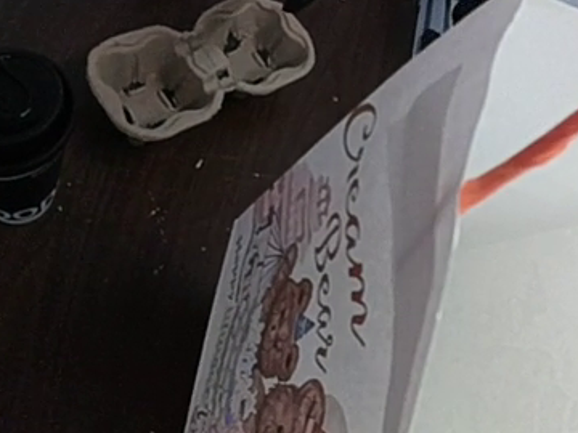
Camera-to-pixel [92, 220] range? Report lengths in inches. 16.0 inches
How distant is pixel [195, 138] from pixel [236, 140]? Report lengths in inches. 1.5 inches
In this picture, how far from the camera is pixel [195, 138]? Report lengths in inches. 18.5 inches
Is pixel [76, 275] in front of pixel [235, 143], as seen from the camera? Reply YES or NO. YES
